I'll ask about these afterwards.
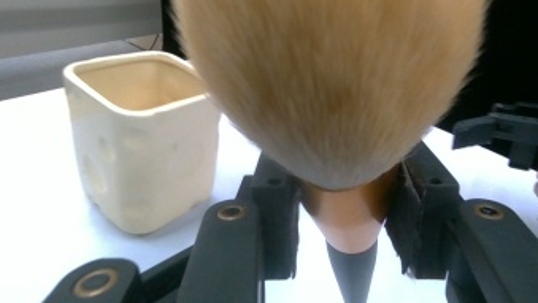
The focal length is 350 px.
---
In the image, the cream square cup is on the left.
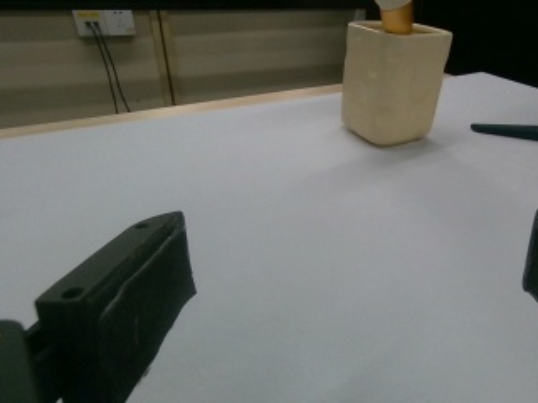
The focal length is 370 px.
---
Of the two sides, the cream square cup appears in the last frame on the right.
